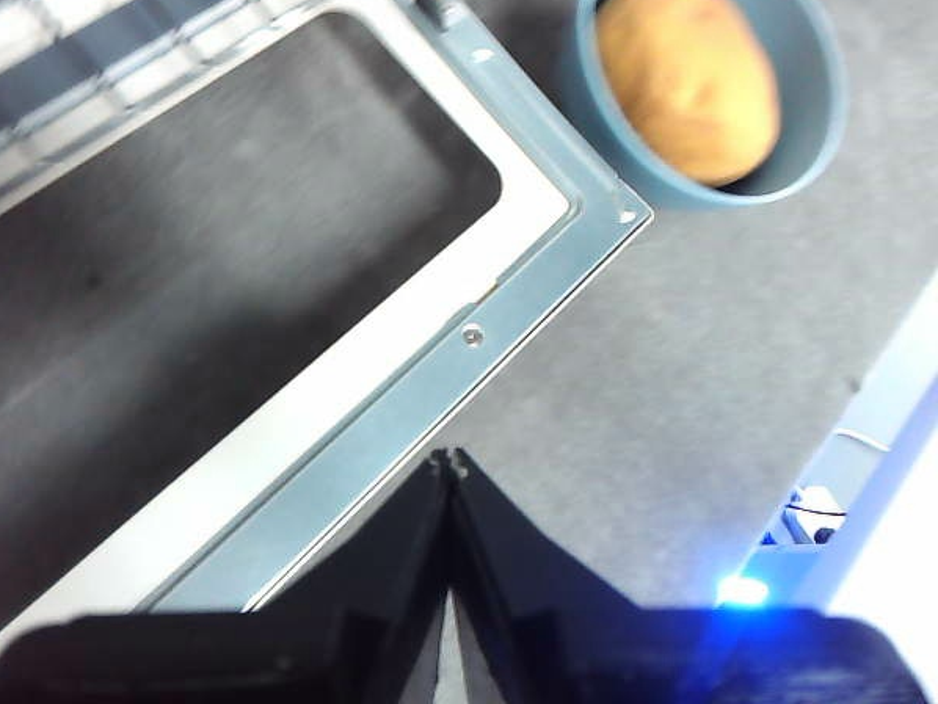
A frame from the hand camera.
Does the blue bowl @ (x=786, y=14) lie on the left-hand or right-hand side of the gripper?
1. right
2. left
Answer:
1
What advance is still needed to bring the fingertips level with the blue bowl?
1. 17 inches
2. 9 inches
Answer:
2
